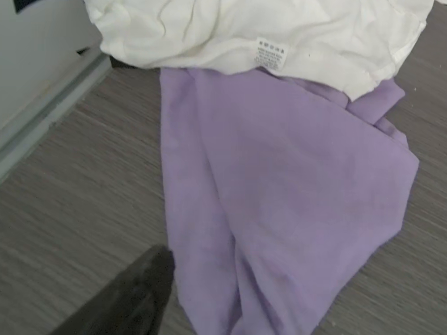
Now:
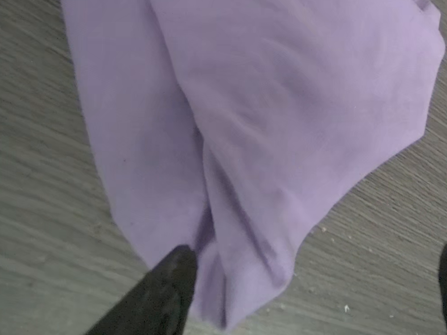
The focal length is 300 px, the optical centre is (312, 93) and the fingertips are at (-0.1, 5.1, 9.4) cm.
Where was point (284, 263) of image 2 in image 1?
[290, 333]
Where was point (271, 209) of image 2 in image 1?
[279, 288]
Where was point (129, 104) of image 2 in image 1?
[193, 223]
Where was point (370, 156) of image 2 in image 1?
[359, 248]
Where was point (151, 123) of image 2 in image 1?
[204, 233]
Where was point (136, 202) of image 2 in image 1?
[194, 288]
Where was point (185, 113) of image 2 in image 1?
[225, 225]
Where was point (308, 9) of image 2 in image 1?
[301, 149]
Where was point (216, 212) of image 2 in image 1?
[242, 292]
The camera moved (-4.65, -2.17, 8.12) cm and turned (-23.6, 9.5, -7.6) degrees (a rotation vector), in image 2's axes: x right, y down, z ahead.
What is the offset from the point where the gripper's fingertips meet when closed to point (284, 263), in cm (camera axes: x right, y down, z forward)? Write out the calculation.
In image 1: (290, 333)
Lens distortion: small
With the camera's turn undone = (290, 333) rotated by (23.6, -9.5, 7.6) degrees = (228, 171)
Disparity in y = 171 - 263 = -92 px
Pixels from centre = 171 - 93 = 78 px
Depth = (focal length · move down - pixels from centre · move ahead) / disparity = (300 · (-2.17) - 78 · 8.12) / (-92) = (-651 - 633.36) / (-92) = -1284.36 / (-92) = 14.0 cm
Right of the camera ≈ -1.3 cm
Down from the camera ≈ 7.5 cm
Offset = (right, down, depth) - fingertips = (-1.3, 7.5, 14.0) - (-0.1, 5.1, 9.4) = (-1.2, 2.4, 4.6) cm
Would the fingertips close on that exact spot? no
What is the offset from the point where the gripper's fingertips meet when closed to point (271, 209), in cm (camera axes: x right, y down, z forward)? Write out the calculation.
In image 1: (279, 288)
Lens distortion: small, but non-square pixels can throw off triangulation
Depth by eye ≈ 13.3 cm
Right of the camera ≈ -1.8 cm
Down from the camera ≈ 4.9 cm
Offset = (right, down, depth) - fingertips = (-1.8, 4.9, 13.3) - (-0.1, 5.1, 9.4) = (-1.7, -0.2, 3.9) cm
Would the fingertips close on that exact spot? no
